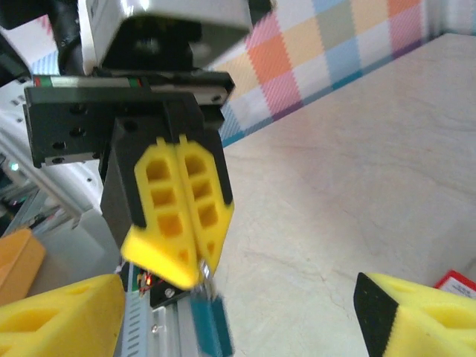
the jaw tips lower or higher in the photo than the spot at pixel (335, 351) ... Higher.
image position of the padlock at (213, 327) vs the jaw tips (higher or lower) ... Lower.
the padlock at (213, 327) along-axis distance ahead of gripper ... 0.5 in.
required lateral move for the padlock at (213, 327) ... Left.
